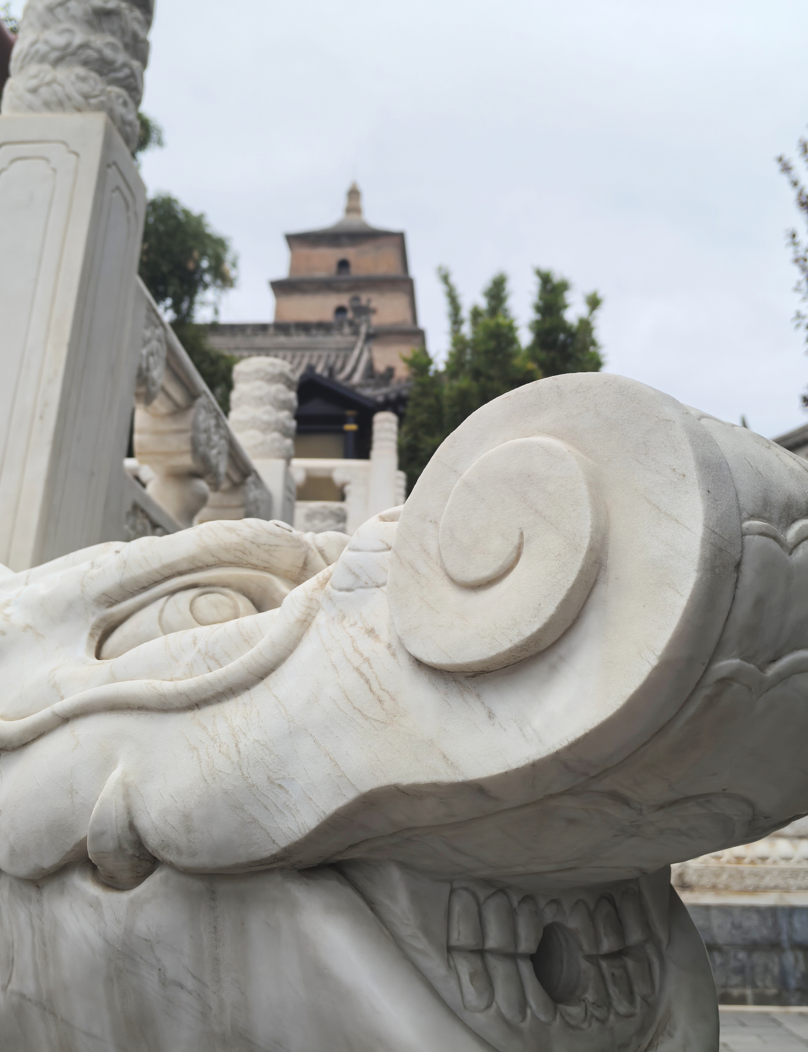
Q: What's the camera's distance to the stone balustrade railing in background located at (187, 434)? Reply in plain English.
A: It's about 4.0 metres away.
